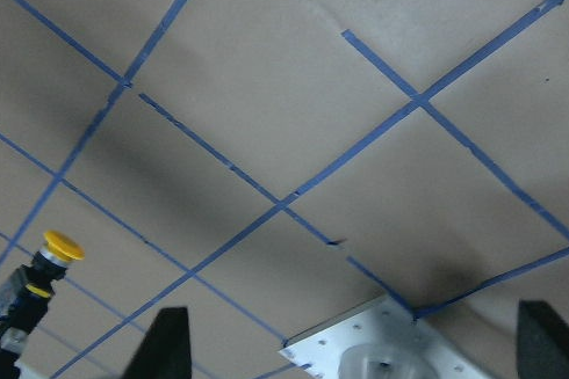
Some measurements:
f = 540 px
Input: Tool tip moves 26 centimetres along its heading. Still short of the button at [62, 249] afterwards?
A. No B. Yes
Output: B.
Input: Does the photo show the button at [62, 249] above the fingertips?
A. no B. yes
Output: B.
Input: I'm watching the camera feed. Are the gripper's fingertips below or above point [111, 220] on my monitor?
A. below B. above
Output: A.
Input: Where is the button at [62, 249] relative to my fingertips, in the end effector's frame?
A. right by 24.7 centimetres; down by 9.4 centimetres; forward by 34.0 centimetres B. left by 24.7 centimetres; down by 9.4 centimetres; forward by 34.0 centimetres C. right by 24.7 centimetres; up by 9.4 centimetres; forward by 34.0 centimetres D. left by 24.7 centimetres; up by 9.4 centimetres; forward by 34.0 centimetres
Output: B.
